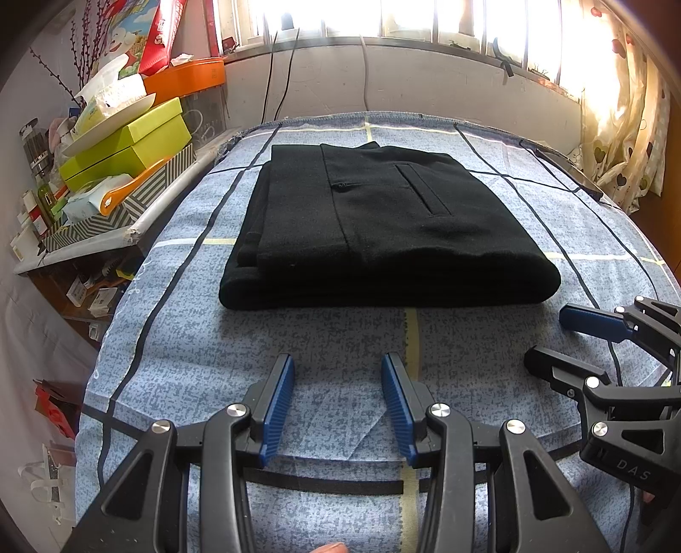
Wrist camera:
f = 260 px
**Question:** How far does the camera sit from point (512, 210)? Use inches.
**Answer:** Approximately 8.5 inches.

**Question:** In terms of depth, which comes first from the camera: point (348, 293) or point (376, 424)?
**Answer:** Point (376, 424).

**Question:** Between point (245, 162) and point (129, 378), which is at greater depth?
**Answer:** Point (245, 162).

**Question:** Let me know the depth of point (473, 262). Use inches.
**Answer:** Approximately 4.9 inches.

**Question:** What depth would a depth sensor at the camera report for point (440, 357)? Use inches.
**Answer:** Approximately 4.9 inches.

